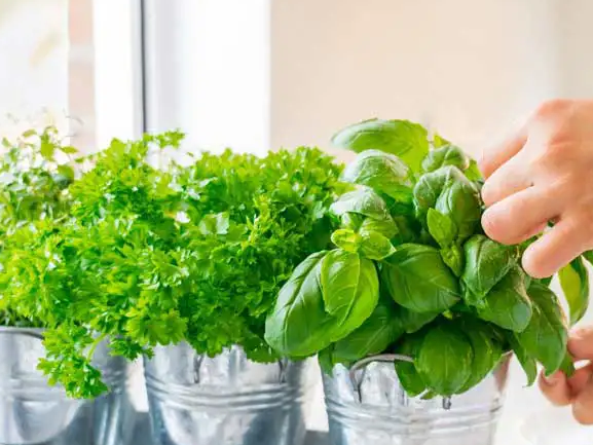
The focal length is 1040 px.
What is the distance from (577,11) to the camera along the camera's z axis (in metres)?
1.66

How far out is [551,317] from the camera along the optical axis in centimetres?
73

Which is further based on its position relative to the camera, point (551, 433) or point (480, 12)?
point (480, 12)

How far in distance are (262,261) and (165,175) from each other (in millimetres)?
127

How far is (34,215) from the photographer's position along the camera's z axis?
3.02 feet

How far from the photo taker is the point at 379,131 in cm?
79

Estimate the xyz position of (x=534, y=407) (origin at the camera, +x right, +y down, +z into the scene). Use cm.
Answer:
(29, 23, 127)

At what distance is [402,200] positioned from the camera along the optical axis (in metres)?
0.74

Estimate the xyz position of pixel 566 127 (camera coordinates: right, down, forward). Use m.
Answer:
(0.19, -0.07, 0.70)

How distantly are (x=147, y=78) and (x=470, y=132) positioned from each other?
517 mm

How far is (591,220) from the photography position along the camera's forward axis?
69cm

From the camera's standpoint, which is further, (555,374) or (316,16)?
(316,16)

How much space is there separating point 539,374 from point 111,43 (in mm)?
867

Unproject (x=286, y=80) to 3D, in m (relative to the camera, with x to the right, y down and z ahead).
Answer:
(-0.01, -0.21, 1.53)

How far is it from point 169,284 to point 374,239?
16 cm

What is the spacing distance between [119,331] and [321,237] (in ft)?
0.53

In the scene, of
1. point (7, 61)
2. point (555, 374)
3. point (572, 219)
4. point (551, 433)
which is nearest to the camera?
point (572, 219)

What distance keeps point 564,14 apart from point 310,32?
44 centimetres

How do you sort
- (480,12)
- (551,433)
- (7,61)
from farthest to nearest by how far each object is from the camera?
(480,12) > (7,61) > (551,433)

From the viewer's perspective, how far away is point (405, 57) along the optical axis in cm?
163

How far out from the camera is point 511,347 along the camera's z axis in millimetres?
732

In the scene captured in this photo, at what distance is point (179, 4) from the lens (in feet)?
5.19

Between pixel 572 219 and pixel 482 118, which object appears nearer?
pixel 572 219
